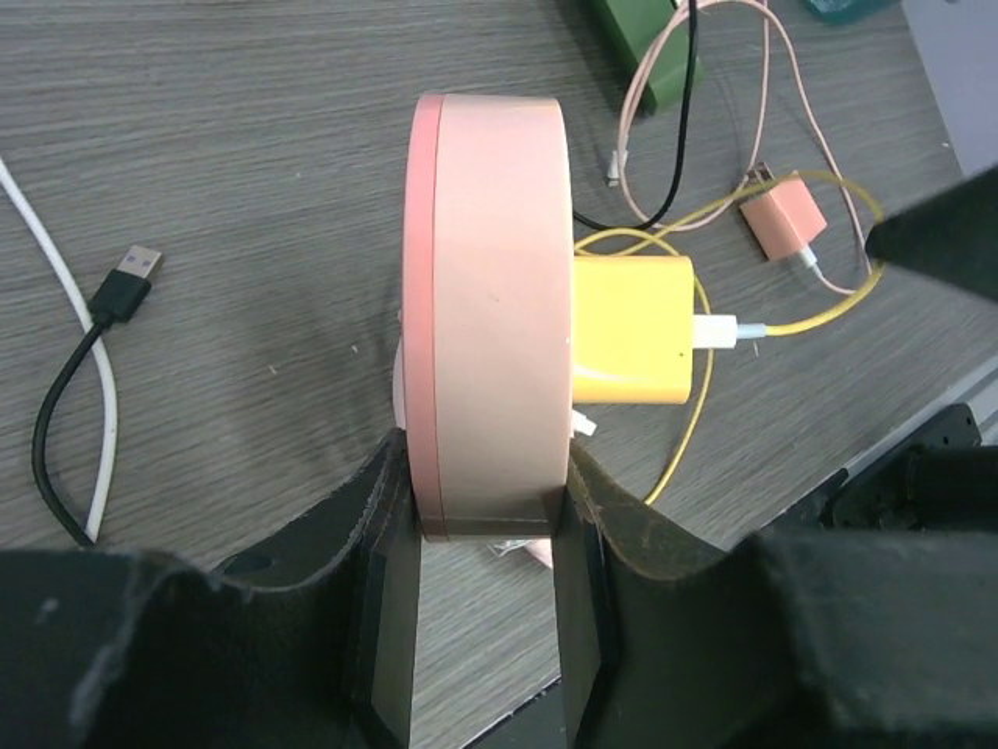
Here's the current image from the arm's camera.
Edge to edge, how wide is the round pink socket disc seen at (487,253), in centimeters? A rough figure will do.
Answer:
3 cm
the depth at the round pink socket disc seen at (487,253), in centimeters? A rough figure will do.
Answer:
10 cm
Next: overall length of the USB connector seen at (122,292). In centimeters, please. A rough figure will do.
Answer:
3 cm
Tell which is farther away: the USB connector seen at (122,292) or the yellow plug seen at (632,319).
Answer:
The USB connector
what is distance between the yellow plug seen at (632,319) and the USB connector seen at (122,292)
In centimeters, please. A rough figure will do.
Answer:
18 cm
